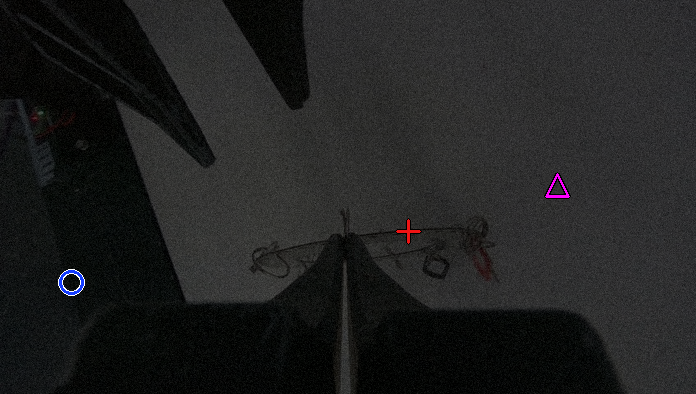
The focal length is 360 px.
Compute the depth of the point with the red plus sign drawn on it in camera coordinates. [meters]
0.366 m, roughly.
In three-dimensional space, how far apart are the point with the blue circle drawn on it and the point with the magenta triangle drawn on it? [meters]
It comes to 0.564 m.
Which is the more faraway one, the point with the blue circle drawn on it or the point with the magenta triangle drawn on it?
The point with the blue circle drawn on it, I'd say.
